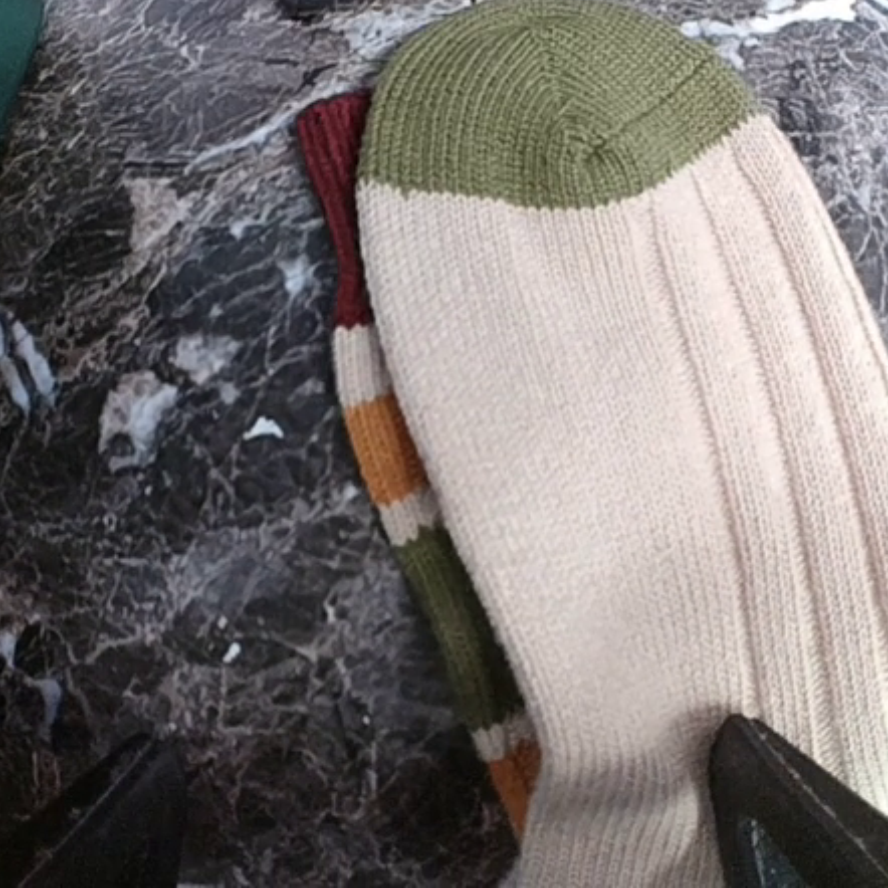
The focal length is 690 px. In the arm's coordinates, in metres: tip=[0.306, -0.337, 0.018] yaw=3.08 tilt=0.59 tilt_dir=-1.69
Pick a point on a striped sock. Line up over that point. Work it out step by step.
Striped sock: pixel (483, 686)
Spot straight below the gripper: (447, 761)
Offset right in the picture ≈ 0.005 m
Offset up in the picture ≈ 0.013 m
Picture right, in the arm's axes = (cos(yaw), sin(yaw)) = (cos(3.08), sin(3.08)) = (-0.998, 0.062)
Picture up, in the arm's axes = (-sin(yaw), cos(yaw)) = (-0.062, -0.998)
Move = offset right × picture right + offset up × picture up = 0.005 × (-0.998, 0.062) + 0.013 × (-0.062, -0.998) = (-0.006, -0.013) m
Goal = tip + move = (0.306, -0.337) + (-0.006, -0.013) = (0.300, -0.350) m
Length of the move = √((-0.006)² + (-0.013)²) = 0.014 m
Lined up before moving (within 0.02 m)? 0.014 < 0.02, so yes
